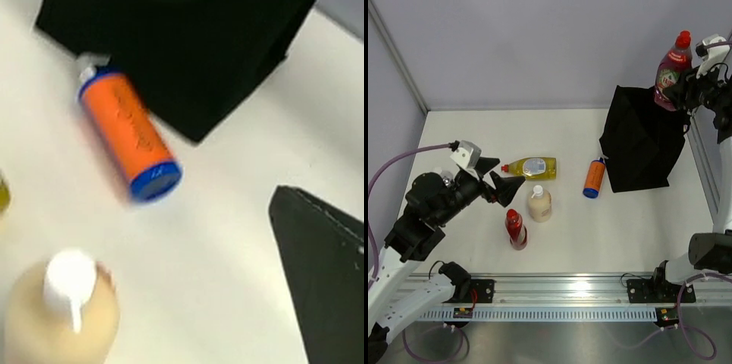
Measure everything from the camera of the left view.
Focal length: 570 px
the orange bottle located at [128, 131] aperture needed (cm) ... 6
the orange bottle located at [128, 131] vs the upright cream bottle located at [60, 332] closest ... upright cream bottle
